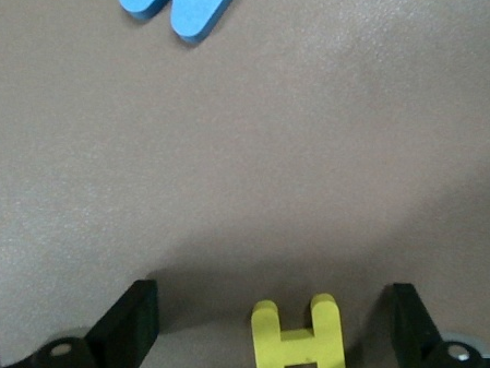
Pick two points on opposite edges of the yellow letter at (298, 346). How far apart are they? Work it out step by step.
Physical size: about 2.8 cm
Edge pixels: (255, 352), (342, 342)
Size in pixels = sqrt((342 - 255)^2 + (352 - 342)^2) = 88 px
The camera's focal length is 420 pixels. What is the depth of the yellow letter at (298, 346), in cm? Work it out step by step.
Distance from the camera = focal length * physical size / size in pixels = 420 * 2.8 / 88 = 13.4 cm
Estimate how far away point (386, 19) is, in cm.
14.5
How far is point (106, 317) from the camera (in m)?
0.12
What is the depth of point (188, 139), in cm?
14.4
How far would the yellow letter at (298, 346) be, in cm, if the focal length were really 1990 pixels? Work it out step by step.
Distance from the camera = focal length * physical size / size in pixels = 1990 * 2.8 / 88 = 63.3 cm
